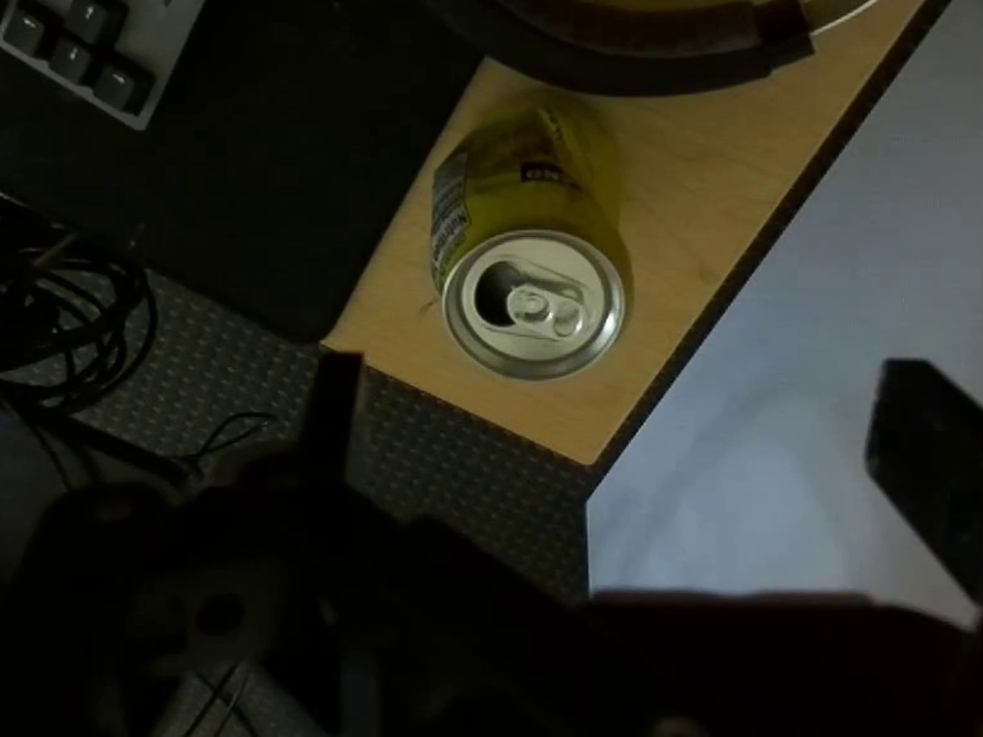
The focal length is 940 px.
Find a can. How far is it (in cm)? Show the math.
Position in the image: (528, 250)
Opposite edges: (431, 253), (617, 232)
Size in the image = sqrt((617 - 431)^2 + (253 - 232)^2) = 187 px
Real size: about 5.7 cm
Distance = focal length * real size / size in the image = 940 * 5.7 / 187 = 28.7 cm
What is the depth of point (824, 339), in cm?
97.3
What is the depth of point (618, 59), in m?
0.314
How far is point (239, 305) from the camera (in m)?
0.427
